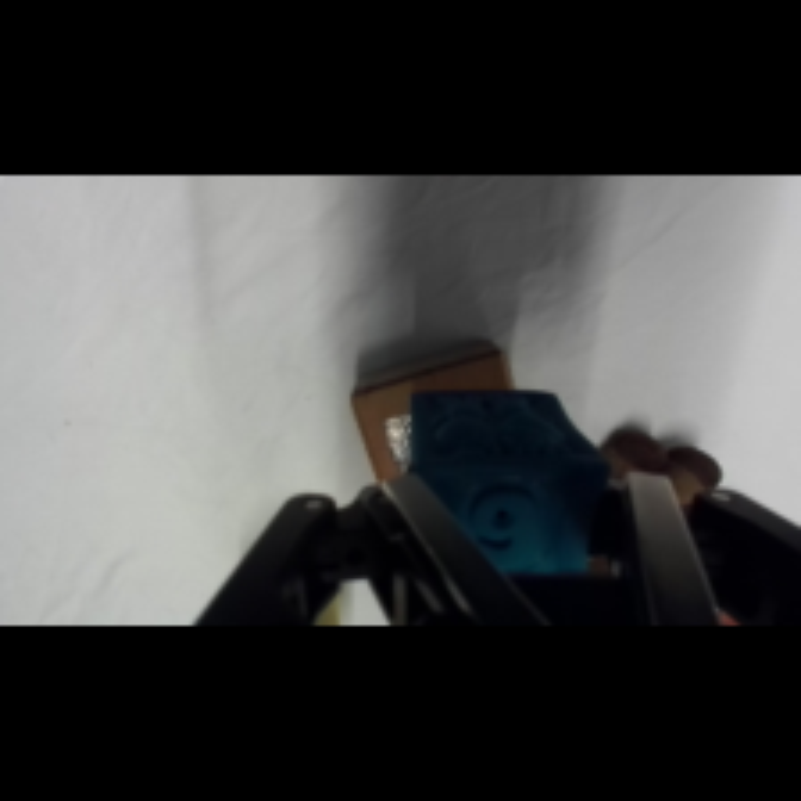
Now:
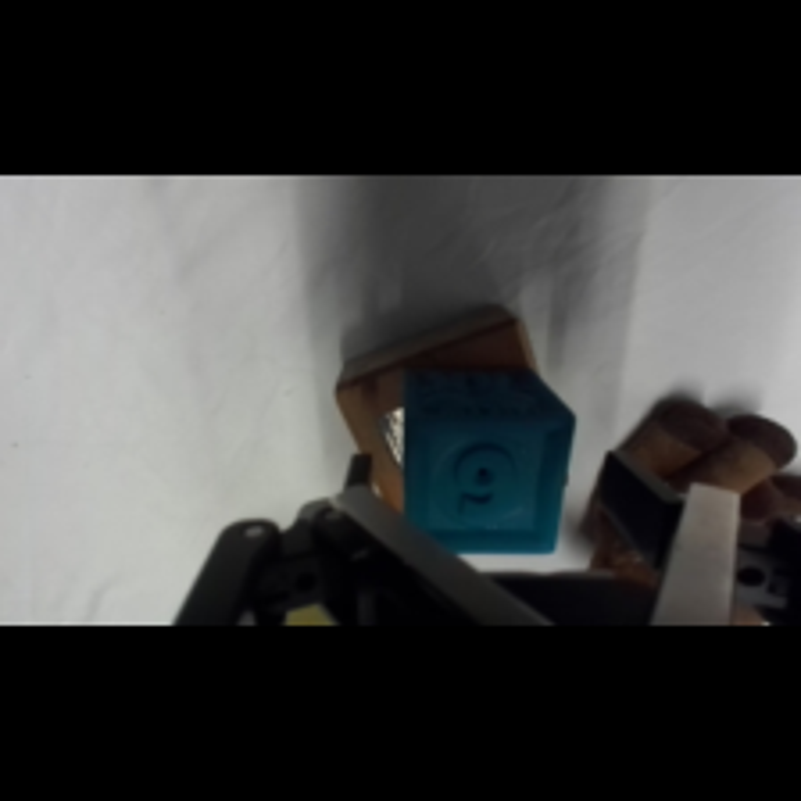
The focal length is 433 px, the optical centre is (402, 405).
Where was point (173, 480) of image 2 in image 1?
[199, 466]
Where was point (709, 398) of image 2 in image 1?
[656, 431]
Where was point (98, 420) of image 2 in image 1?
[143, 407]
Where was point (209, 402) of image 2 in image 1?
[240, 400]
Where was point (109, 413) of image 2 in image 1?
[154, 402]
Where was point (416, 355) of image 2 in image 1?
[420, 373]
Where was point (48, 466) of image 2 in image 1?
[92, 444]
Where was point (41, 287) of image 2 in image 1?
[116, 293]
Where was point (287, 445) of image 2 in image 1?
[302, 442]
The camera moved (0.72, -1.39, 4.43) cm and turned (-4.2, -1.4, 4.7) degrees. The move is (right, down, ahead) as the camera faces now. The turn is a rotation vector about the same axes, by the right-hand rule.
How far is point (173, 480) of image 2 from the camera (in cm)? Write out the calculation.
Same point in image 1: (199, 466)
Lens distortion: small
With the camera's turn undone = (199, 466) rotated by (4.2, 1.4, -4.7) degrees = (218, 449)
Parallax in x = 218 - 173 = 45 px
Pixels from centre = 218 - 402 = -184 px
Depth = (focal length · move right - pixels from centre · move ahead) / parallax = (433 · 0.72 - (-184) · 4.43) / 45 = (311.76 - (-815.12)) / 45 = 1126.88 / 45 = 25.0 cm
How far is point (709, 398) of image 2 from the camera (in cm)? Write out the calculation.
Same point in image 1: (656, 431)
Lens distortion: small
With the camera's turn undone = (656, 431) rotated by (4.2, 1.4, -4.7) degrees = (670, 378)
Parallax in x = 670 - 709 = -39 px
Pixels from centre = 670 - 402 = 268 px
Depth = (focal length · move right - pixels from centre · move ahead) / parallax = (433 · 0.72 - 268 · 4.43) / (-39) = (311.76 - 1187.24) / (-39) = -875.48 / (-39) = 22.4 cm
